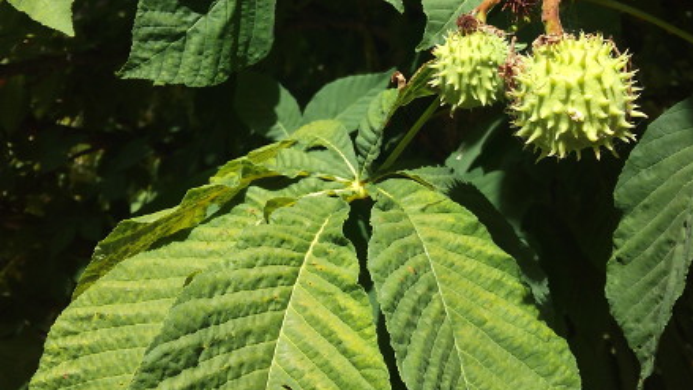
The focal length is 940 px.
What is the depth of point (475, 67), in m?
0.372
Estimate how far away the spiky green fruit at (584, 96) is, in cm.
34.9
